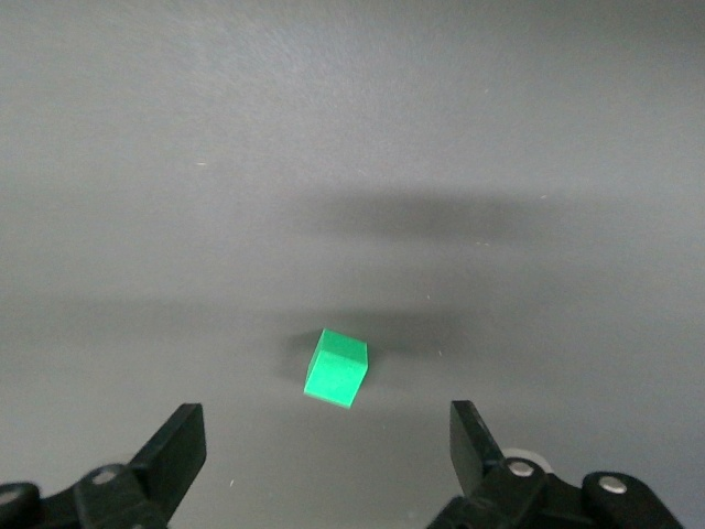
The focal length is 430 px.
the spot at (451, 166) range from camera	28 cm
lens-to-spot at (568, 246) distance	30 cm
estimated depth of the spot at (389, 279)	30 cm
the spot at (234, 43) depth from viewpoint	26 cm
